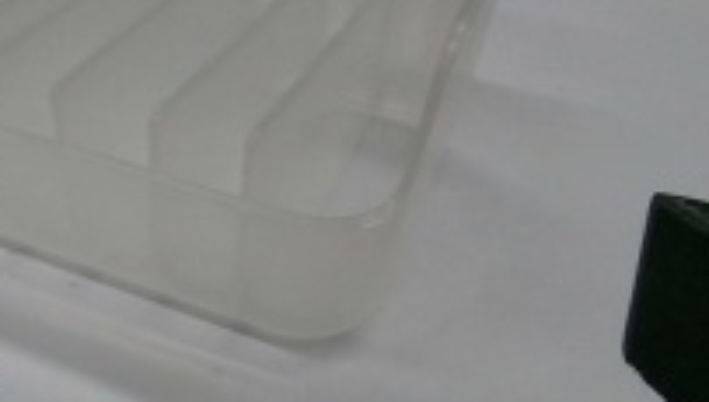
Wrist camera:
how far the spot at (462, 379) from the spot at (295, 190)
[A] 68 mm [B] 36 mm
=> A
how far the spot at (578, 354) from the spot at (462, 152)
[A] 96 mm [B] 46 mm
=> A
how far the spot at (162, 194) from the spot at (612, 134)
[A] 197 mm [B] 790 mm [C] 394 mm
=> A
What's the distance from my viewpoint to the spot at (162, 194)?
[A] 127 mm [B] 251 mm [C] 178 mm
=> C
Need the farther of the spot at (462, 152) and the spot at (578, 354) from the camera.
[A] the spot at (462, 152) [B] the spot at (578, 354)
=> A
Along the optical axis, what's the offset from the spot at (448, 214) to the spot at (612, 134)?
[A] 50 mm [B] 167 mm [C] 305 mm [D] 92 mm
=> A
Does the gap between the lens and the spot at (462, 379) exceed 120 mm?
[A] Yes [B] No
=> A
